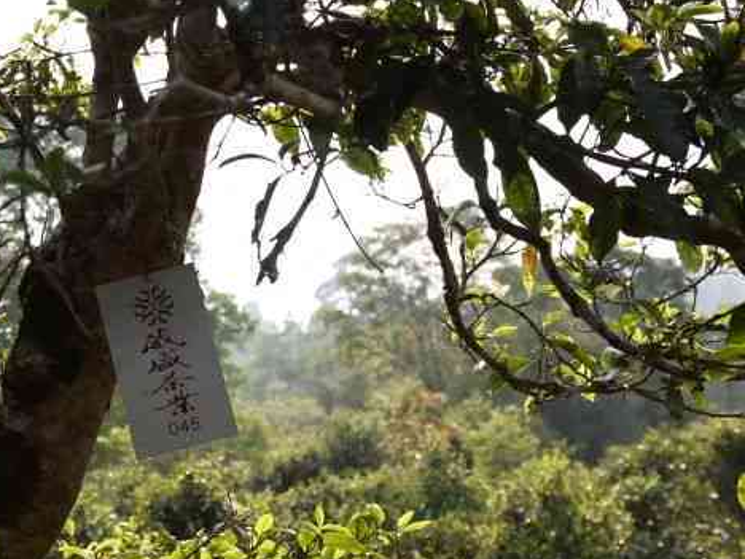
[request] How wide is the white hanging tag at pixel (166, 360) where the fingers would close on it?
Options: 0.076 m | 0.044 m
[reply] 0.076 m
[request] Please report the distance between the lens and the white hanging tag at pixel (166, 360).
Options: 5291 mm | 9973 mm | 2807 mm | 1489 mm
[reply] 1489 mm
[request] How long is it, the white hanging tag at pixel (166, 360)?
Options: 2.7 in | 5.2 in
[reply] 5.2 in
